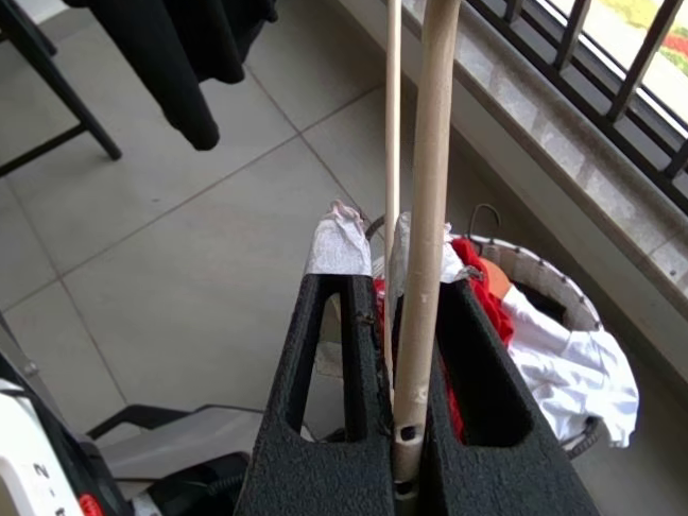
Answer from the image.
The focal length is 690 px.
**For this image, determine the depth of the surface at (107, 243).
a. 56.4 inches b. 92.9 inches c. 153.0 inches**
a

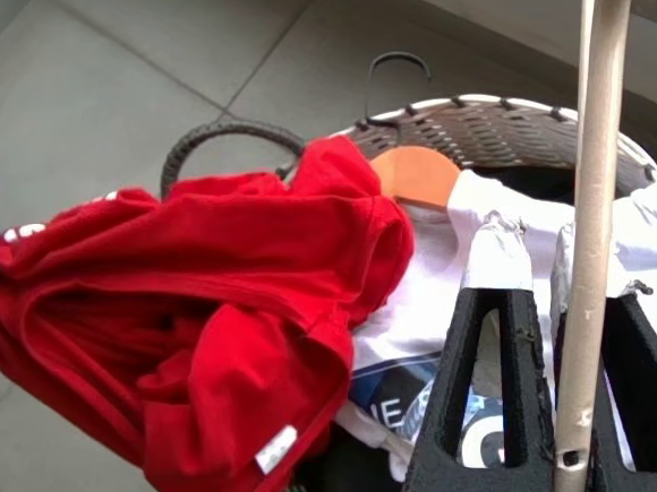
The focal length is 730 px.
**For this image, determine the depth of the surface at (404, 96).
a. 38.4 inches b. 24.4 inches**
a

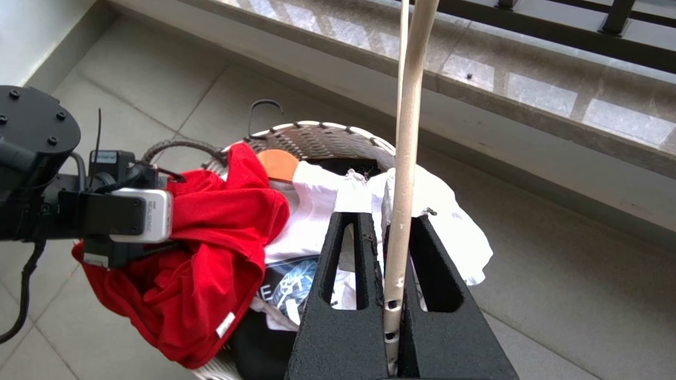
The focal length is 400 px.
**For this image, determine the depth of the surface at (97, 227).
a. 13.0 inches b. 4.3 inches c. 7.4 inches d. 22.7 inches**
a

